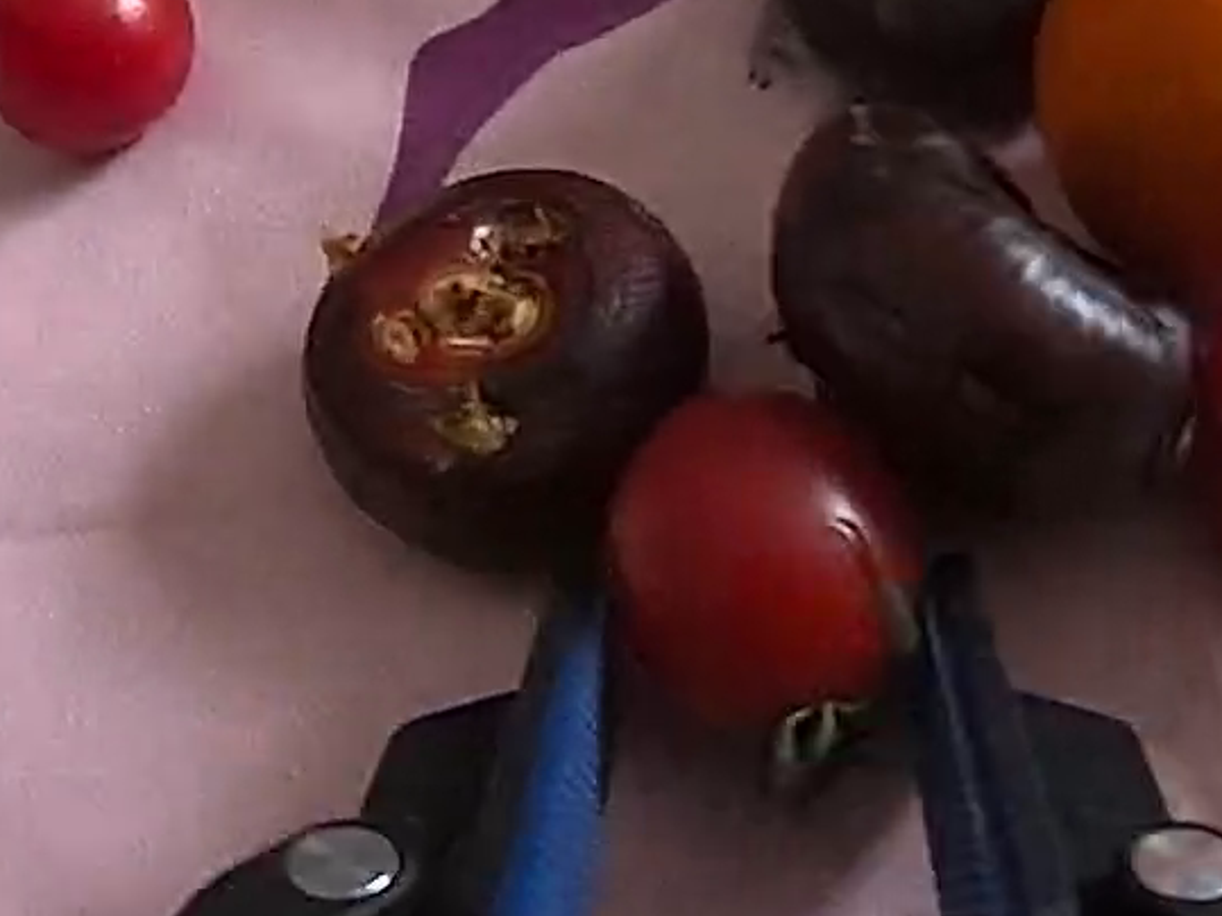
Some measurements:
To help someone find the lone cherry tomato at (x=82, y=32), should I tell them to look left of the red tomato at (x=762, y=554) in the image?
yes
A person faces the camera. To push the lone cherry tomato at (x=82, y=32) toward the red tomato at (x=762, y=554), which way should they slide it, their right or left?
left
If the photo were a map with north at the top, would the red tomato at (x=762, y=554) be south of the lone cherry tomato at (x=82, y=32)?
yes
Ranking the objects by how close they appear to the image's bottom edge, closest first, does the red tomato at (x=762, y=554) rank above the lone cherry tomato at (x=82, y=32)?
yes
